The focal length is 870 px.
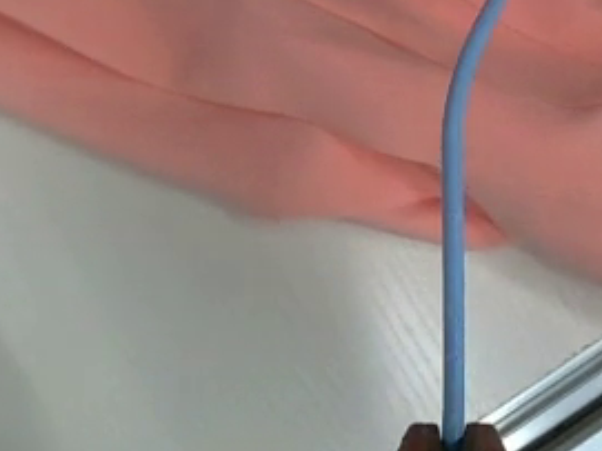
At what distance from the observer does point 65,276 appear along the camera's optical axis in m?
0.340

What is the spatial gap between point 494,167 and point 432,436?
7.38 inches

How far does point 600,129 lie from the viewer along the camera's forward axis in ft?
1.038

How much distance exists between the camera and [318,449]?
13.31 inches

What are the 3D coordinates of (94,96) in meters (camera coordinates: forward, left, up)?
(0.333, 0.071, 0.045)

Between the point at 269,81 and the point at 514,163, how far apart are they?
8.9 cm

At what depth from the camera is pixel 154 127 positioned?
1.093ft

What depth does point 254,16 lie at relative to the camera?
31.8 cm

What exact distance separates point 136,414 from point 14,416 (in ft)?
0.141

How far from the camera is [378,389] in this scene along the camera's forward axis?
1.115 ft

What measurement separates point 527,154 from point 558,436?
0.122 m

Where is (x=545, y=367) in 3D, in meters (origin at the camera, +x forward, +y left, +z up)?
(0.339, -0.099, -0.057)

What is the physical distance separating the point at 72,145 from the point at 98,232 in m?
0.033

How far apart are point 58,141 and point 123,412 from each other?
10.2 cm

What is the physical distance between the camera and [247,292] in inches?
13.45

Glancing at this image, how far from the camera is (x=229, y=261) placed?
13.48 inches

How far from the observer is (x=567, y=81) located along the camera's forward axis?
0.326 meters

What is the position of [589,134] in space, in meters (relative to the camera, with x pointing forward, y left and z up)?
(0.313, -0.106, 0.035)
